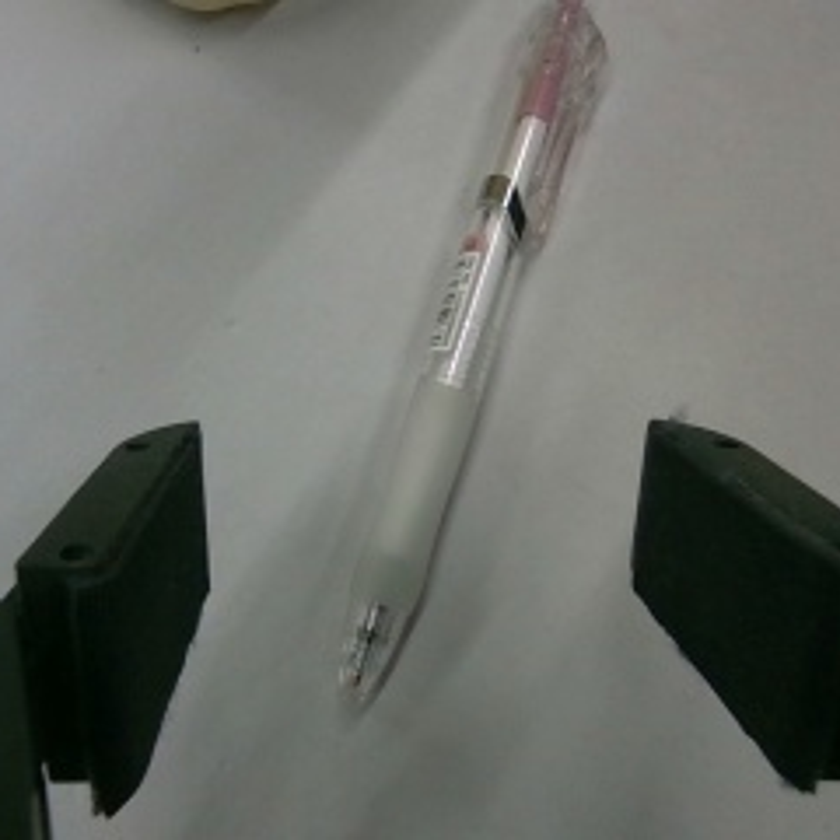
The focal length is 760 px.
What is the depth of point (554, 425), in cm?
14.1
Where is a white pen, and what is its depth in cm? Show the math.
Location: (516, 201)
Opposite edges: (430, 337), (493, 359)
Apparent size = √((493 - 430)² + (359 - 337)²) = 67 px
Physical size ≈ 1.2 cm
Depth = focal length × physical size / apparent size = 760 × 1.2 / 67 = 13.6 cm
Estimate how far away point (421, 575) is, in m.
0.131
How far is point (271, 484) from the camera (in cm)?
13.9
